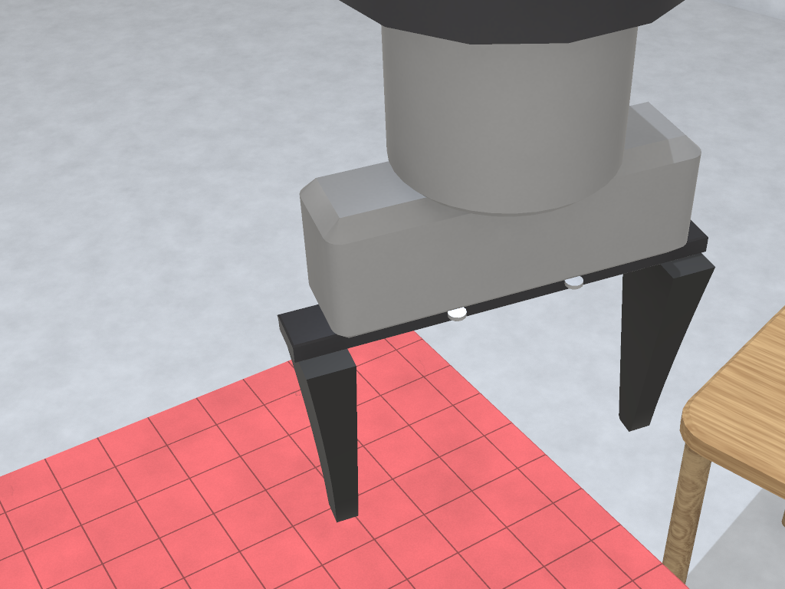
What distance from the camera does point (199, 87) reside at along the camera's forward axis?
107.41 inches

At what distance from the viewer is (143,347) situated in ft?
6.31

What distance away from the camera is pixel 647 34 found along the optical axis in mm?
2935

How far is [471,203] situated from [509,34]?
1.99 inches

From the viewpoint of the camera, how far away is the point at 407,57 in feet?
0.81

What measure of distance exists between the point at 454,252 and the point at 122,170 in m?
2.23

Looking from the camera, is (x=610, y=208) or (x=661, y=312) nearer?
(x=610, y=208)

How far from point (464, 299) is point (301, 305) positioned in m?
1.73

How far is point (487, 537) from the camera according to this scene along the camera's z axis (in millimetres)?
613

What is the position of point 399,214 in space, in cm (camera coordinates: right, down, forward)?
(0.2, -1.9, 26.7)

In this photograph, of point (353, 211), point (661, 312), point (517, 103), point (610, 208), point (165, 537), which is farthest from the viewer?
point (165, 537)

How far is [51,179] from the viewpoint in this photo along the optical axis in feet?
7.82

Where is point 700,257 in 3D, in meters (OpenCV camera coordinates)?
(0.087, -0.010, 0.318)

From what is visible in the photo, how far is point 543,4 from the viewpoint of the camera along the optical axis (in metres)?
0.21

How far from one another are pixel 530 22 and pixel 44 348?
182.5 centimetres

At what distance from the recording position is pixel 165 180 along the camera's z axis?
7.782 ft

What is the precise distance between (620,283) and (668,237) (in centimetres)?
178.4

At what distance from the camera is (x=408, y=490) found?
641 mm

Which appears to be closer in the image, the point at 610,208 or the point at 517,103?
the point at 517,103

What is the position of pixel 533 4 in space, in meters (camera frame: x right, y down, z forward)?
(0.027, -0.055, 0.212)

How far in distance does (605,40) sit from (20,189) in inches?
89.62

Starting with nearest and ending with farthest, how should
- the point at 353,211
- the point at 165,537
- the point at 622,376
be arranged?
the point at 353,211, the point at 622,376, the point at 165,537

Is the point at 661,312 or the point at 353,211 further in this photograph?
the point at 661,312
